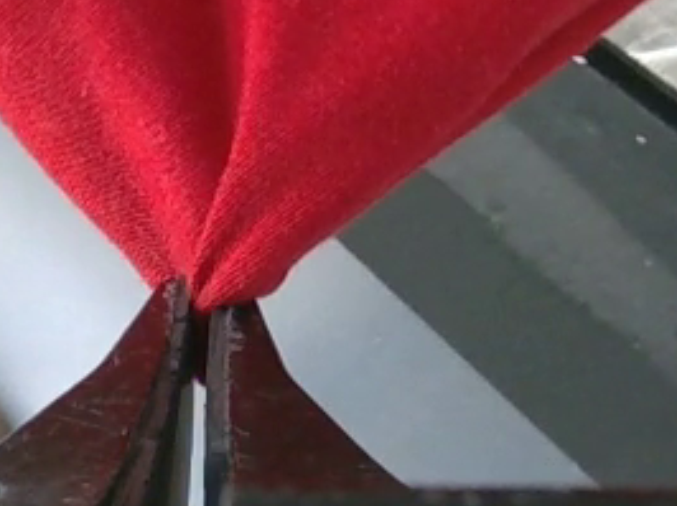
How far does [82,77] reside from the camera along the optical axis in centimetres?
14.5

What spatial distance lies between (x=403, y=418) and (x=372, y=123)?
255 millimetres

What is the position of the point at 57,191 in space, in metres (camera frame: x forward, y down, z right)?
(0.506, -0.032, -0.146)

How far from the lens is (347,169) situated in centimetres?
14.2

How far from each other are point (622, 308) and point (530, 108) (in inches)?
2.52

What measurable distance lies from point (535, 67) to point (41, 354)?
0.49 metres

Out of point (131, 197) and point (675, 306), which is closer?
point (131, 197)

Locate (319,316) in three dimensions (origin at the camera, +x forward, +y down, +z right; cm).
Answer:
(39.4, 2.4, -0.8)

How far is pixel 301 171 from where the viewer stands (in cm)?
13.9

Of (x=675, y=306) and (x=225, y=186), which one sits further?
(x=675, y=306)

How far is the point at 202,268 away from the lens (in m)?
0.13

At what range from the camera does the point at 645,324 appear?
297 mm

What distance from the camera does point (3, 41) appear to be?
0.480 ft

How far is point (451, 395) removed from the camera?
0.36 metres

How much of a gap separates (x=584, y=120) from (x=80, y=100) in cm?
17.6

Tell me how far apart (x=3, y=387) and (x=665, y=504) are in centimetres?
67.2

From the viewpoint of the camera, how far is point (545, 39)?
0.16m

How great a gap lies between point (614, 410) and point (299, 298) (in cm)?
13.2

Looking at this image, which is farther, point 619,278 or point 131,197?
point 619,278

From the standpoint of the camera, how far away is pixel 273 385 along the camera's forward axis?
0.327ft

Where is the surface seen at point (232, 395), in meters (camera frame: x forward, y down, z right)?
(0.096, 0.013, -0.010)
